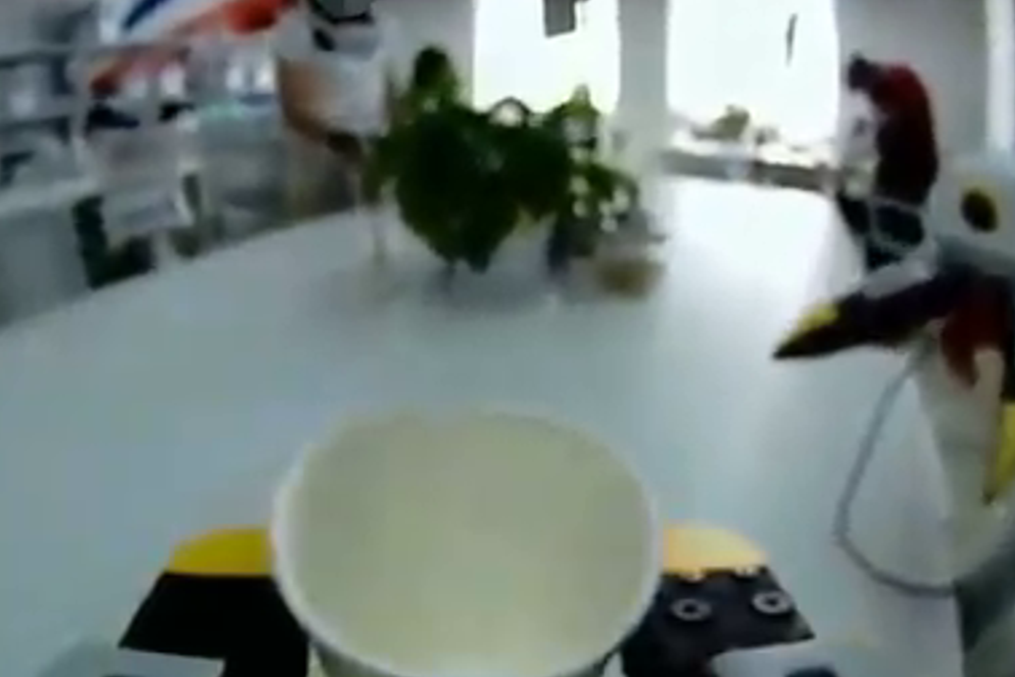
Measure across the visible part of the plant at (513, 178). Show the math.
Real span: about 36.3 cm
Edges: (382, 139), (624, 211)
Span in pixels = sqrt((624 - 382)^2 + (211 - 139)^2) = 252 px
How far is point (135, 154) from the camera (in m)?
2.54
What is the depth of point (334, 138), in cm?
144.9
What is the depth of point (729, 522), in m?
0.36
